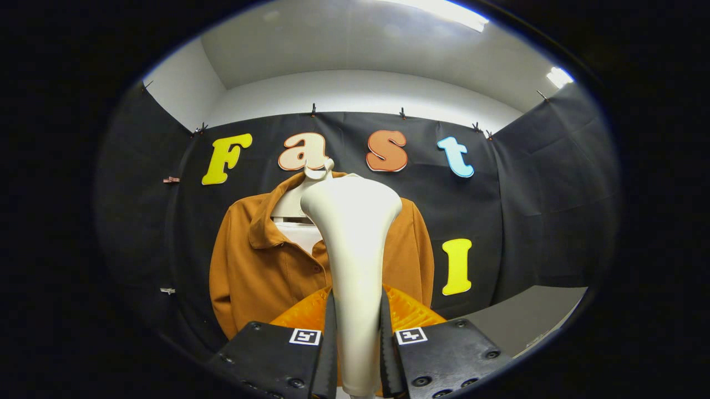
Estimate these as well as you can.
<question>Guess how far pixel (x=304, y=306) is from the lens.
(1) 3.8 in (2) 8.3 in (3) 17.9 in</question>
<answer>1</answer>
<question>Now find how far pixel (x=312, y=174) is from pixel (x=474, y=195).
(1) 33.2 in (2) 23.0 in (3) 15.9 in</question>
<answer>1</answer>
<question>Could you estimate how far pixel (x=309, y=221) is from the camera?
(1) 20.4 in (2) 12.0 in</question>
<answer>2</answer>
